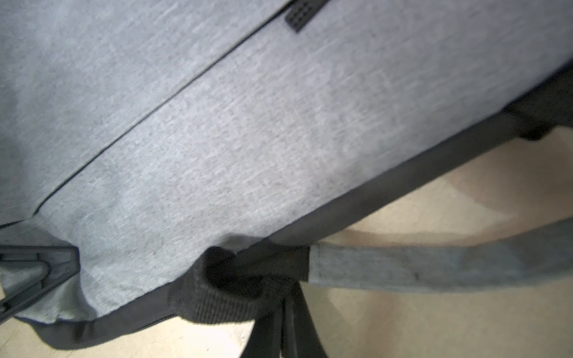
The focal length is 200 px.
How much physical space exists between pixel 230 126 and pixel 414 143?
0.070m

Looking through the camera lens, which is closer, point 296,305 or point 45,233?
point 296,305

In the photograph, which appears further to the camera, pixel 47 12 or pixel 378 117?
pixel 47 12

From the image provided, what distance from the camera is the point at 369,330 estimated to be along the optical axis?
0.091 m

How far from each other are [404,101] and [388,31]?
0.023m

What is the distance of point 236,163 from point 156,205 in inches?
1.72

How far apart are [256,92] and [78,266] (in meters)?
0.132

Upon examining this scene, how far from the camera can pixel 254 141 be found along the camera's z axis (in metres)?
0.080

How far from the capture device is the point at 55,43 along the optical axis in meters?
0.097

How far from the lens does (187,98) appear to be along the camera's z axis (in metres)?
0.084

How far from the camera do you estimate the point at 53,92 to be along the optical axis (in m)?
0.100

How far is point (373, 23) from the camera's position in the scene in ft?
0.229

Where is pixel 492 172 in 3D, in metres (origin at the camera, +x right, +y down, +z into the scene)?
(0.085, -0.002, 0.081)

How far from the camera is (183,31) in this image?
0.266 feet

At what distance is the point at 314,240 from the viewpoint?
87 mm

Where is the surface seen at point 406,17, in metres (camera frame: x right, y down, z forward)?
(0.042, -0.051, 0.068)

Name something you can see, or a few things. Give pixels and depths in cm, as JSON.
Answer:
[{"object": "handle", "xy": [434, 266], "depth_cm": 8.4}]
